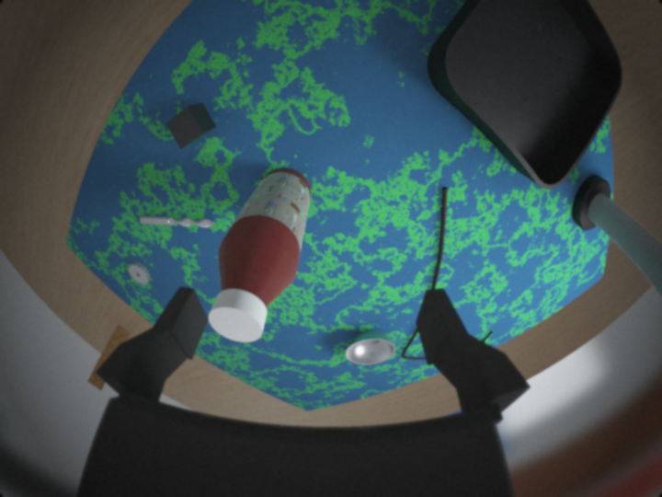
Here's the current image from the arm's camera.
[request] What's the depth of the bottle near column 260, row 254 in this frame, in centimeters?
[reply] 14.4 cm
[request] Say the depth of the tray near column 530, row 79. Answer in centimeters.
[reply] 17.1 cm
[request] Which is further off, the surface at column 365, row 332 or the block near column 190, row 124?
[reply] The surface at column 365, row 332
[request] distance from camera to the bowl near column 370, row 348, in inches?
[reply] 16.6 in
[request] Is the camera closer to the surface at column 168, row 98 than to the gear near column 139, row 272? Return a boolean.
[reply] True
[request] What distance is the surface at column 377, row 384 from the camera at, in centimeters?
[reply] 53.1 cm
